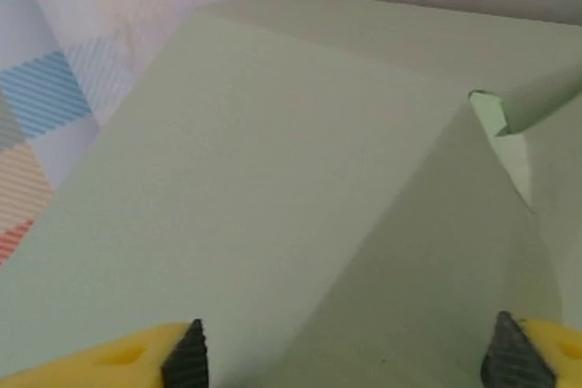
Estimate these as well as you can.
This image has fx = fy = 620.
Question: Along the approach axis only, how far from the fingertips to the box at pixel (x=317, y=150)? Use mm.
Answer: 41

